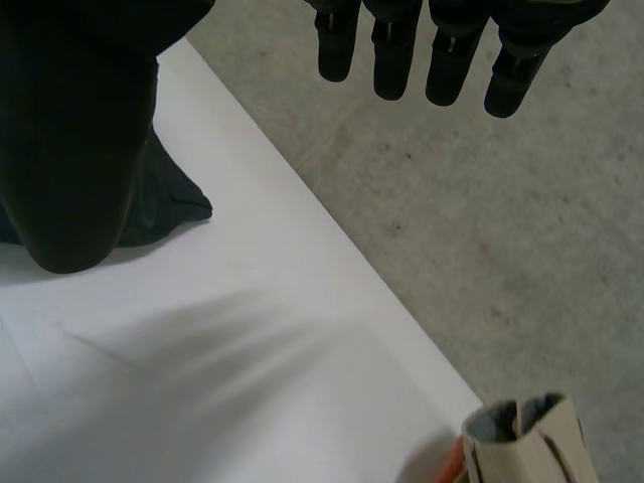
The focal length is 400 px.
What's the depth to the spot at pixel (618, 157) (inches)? ~20.8 in.
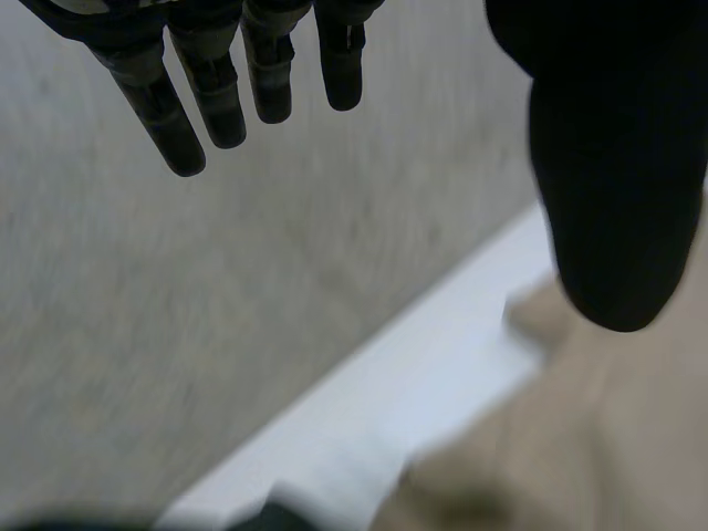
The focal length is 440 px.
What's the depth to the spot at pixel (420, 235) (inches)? ~26.9 in.
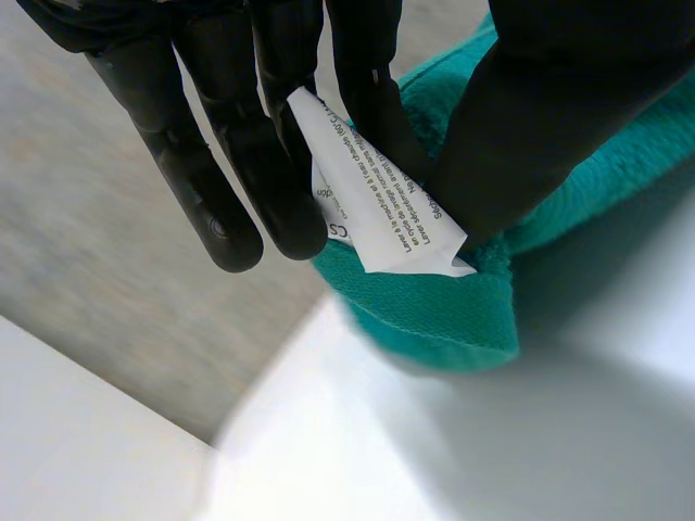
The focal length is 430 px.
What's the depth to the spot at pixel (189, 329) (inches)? ~22.6 in.
